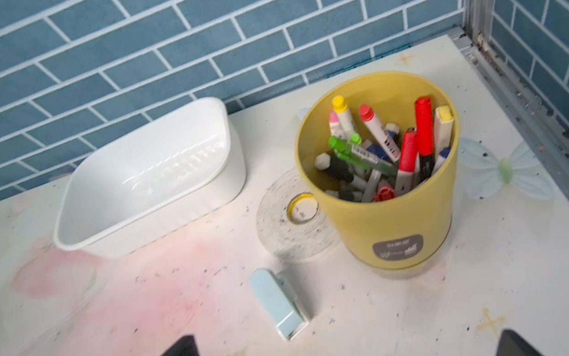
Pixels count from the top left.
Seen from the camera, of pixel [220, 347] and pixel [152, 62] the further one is pixel [152, 62].
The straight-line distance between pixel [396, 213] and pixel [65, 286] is 20 inches.
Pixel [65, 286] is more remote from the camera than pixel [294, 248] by 6 inches.
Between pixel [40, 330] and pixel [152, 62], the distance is 15 inches.
